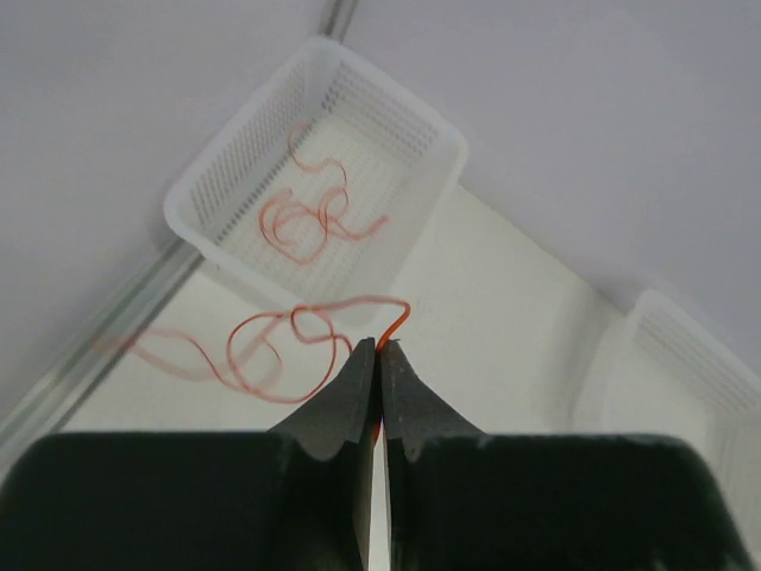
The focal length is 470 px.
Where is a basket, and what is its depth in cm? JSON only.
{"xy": [402, 157], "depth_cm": 70.8}
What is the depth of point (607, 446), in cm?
3.2
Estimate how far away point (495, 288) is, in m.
0.725
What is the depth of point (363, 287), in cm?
60.2
